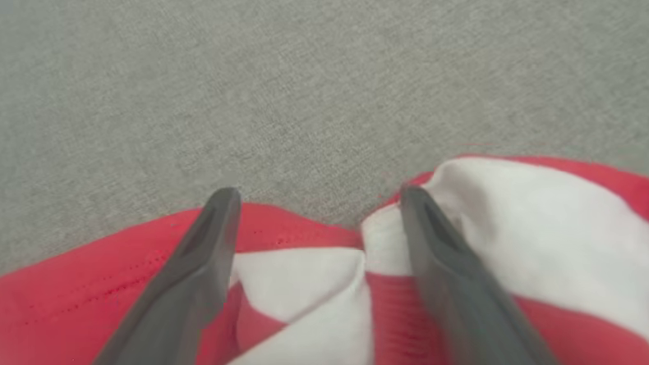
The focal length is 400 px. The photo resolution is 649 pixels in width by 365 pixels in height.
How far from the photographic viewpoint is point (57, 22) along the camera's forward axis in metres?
0.184

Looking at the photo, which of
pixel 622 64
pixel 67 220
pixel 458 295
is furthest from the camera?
pixel 622 64

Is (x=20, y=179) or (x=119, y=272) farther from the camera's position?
(x=20, y=179)

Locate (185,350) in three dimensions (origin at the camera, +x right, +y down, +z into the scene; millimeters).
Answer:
(-24, 29, 69)

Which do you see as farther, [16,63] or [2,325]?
[16,63]

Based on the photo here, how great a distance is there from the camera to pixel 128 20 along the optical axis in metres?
0.181

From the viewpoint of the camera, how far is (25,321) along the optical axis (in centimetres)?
11.9

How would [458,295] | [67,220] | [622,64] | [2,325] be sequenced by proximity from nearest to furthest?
[458,295] → [2,325] → [67,220] → [622,64]

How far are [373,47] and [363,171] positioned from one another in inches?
2.29

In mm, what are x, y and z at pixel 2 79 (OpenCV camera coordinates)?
(-139, -44, 170)

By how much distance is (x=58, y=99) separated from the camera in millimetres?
163

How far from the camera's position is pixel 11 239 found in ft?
0.456

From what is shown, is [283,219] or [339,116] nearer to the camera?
[283,219]

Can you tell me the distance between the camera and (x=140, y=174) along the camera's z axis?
5.80 inches

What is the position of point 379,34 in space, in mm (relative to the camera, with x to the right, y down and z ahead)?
(24, -64, 171)

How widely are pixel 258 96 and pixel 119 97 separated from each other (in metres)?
0.057

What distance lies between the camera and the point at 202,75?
16.5 centimetres

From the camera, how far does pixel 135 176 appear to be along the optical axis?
14.7 centimetres

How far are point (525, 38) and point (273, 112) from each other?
4.39 inches

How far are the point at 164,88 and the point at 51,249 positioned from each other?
0.236 feet

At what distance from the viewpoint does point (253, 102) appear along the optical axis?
15.8 cm

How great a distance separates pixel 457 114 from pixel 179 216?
0.107 meters

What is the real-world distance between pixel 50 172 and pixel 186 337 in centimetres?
11.5
